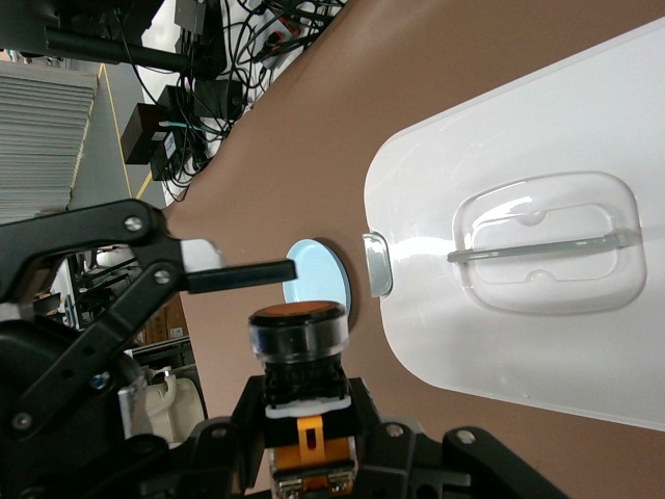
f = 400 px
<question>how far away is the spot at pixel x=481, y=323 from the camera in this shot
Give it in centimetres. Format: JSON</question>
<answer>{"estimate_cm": 32.3}</answer>
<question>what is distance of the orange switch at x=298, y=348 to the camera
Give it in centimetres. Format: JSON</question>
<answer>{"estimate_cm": 12.4}</answer>
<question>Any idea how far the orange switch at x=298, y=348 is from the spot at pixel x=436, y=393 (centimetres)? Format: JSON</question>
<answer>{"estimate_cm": 47.7}</answer>
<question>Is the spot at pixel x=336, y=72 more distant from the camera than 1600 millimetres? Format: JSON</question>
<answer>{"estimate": false}</answer>
